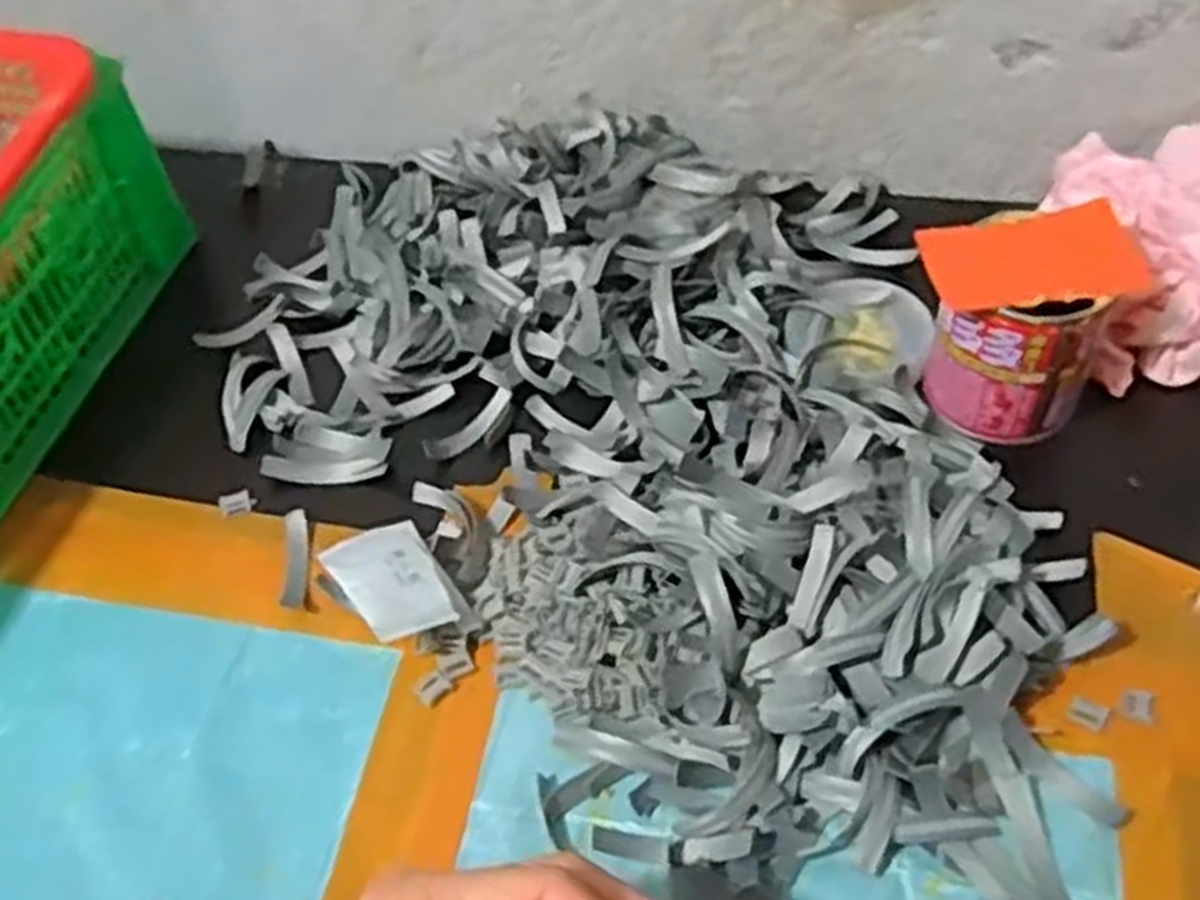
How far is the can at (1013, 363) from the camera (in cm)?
47.6
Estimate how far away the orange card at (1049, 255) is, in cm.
45.7
